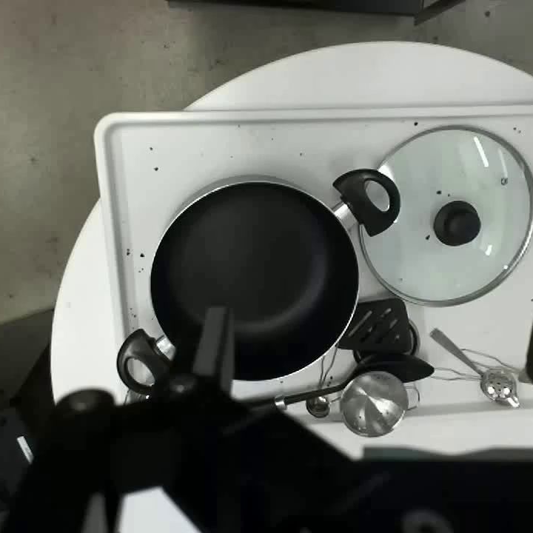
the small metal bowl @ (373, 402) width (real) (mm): 100
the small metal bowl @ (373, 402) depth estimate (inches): 30.4
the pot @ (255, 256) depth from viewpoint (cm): 73.4
